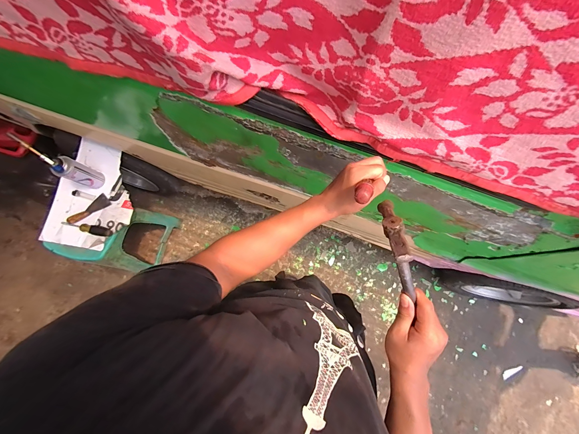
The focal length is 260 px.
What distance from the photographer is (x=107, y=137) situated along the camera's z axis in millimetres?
944

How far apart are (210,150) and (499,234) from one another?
2.612ft

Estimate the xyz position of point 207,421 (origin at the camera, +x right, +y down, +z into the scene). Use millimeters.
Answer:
(-61, 151, 191)

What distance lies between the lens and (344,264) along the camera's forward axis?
142.4cm

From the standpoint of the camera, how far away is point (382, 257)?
1.452 m

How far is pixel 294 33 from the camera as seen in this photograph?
40.2cm

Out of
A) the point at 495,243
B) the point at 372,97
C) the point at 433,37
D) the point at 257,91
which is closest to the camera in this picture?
the point at 433,37

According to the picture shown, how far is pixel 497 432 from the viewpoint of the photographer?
1.300m

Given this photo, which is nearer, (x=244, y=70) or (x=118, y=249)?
(x=244, y=70)

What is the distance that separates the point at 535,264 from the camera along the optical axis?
1.276m

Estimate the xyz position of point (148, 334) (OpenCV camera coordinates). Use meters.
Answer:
(-0.124, 0.104, 0.228)

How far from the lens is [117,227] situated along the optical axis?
926 mm

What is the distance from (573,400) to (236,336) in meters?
2.144

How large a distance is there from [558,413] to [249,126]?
2141mm

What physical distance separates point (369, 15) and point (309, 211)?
0.281 meters

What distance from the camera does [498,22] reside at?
0.282 meters

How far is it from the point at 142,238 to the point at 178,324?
4.190 feet

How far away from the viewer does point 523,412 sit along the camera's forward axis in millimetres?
1338

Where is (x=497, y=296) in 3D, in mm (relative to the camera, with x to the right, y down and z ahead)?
(1092, 420, 1362)

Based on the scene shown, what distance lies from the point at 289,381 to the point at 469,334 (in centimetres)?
157.7

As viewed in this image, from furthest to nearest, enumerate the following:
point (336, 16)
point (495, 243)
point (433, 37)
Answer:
1. point (495, 243)
2. point (336, 16)
3. point (433, 37)

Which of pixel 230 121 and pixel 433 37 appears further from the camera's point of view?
pixel 230 121

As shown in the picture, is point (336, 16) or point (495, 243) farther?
point (495, 243)
